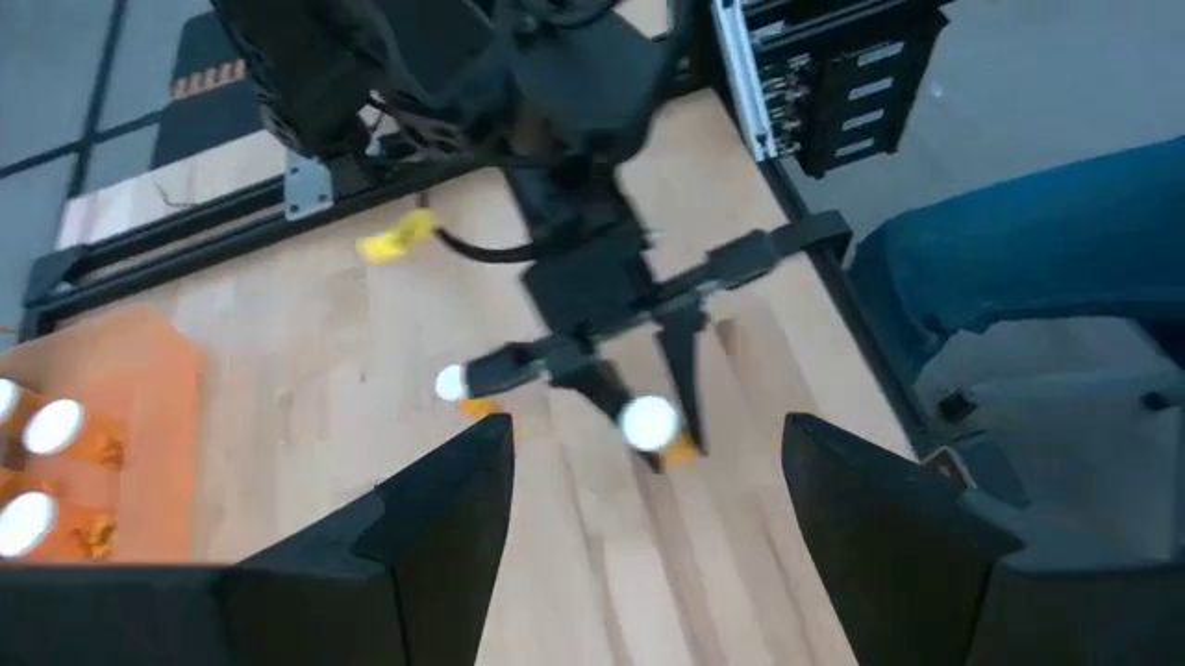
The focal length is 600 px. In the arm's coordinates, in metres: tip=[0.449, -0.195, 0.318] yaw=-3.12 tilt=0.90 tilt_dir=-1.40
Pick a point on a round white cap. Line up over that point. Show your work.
Round white cap: pixel (648, 422)
Spot straight below the gripper: (708, 620)
Gap right in the image ≈ -0.015 m
Gap up in the image ≈ 0.071 m
Image right, in the arm's axes = (cos(yaw), sin(yaw)) = (cos(-3.12), sin(-3.12)) = (-1.000, -0.022)
Image up, in the arm's axes = (-sin(yaw), cos(yaw)) = (0.022, -1.000)
Move = gap right × image right + gap up × image up = -0.015 × (-1.000, -0.022) + 0.071 × (0.022, -1.000) = (0.017, -0.071) m
New position = tip + move = (0.449, -0.195) + (0.017, -0.071) = (0.466, -0.266) m
Distance to move = √(0.017² + (-0.071)²) = 0.073 m
Lined up before the move (within 0.02 m)? 0.073 ≥ 0.02, so no
